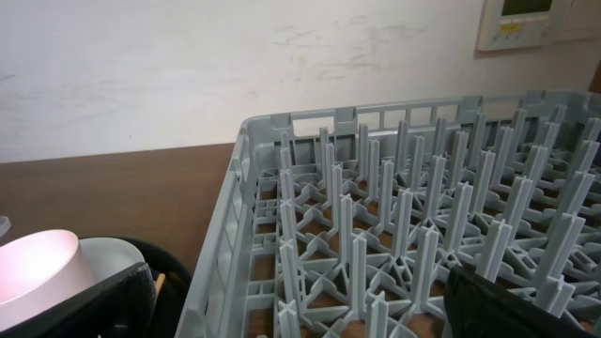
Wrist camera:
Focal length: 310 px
quick check: the pink cup located at (34, 271) left or right of the tool tip Answer: left
How far forward of the tool tip is the pink cup located at (34, 271), along the tool axis in centimeters? Number only. Answer: 11.7
